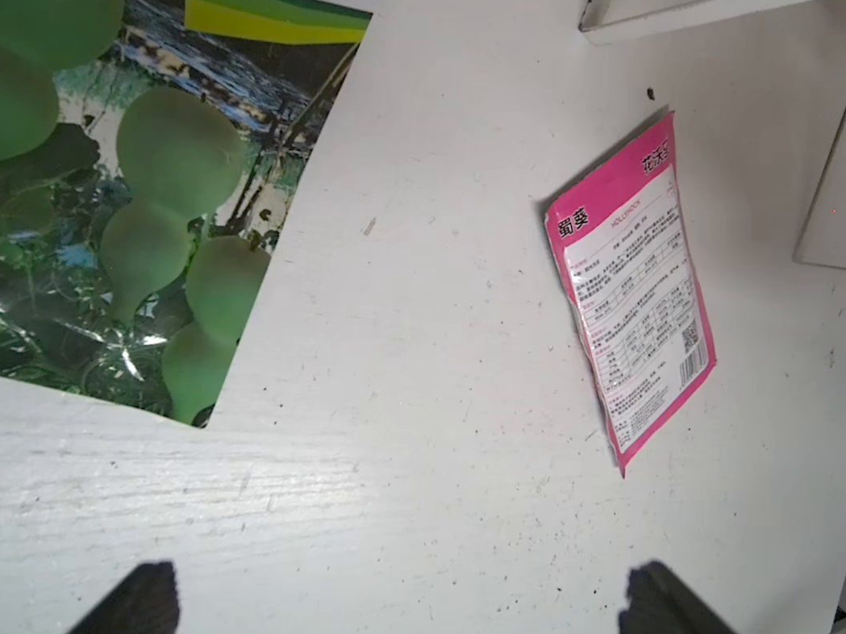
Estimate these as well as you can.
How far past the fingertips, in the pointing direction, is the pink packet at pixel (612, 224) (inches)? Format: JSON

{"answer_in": 8.4}

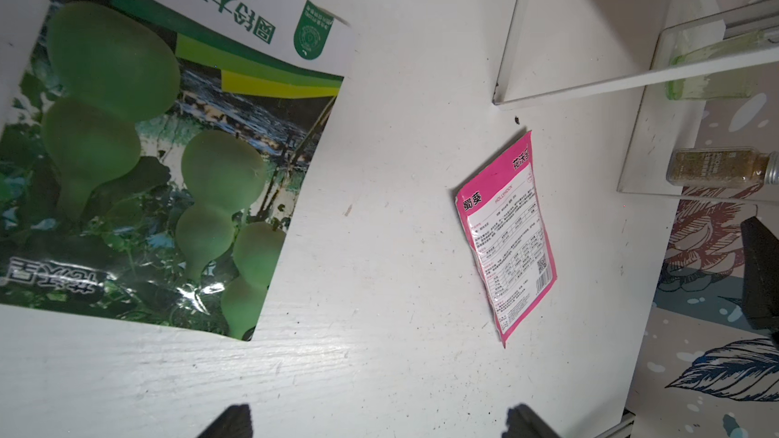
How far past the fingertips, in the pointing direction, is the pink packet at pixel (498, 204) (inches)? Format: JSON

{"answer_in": 8.0}

